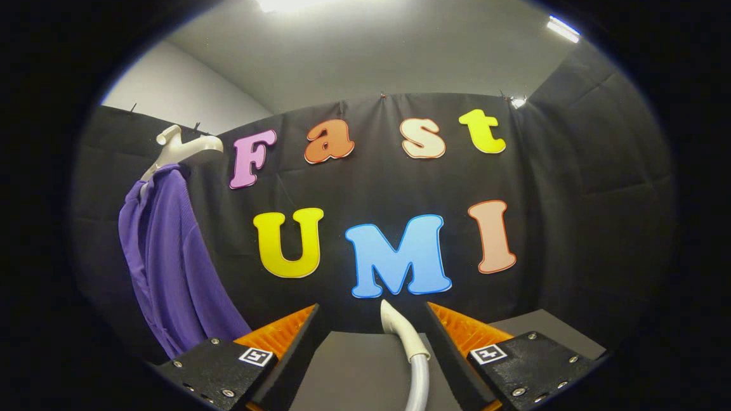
Of point (224, 192) and point (489, 168), which has the smaller depth? Answer in a sentence.
Of point (224, 192) and point (489, 168), the shallower in depth is point (489, 168).
Of point (520, 192) and point (229, 229), which has the smaller depth? Answer in a sentence.
Of point (520, 192) and point (229, 229), the shallower in depth is point (520, 192).
Point (544, 192) — depth? [cm] Answer in a sentence.
The range from the camera to point (544, 192) is 56.9 centimeters.
What's the distance from my viewpoint to point (282, 289)? [cm] Answer in a sentence.
The range from the camera to point (282, 289) is 67.0 centimeters.
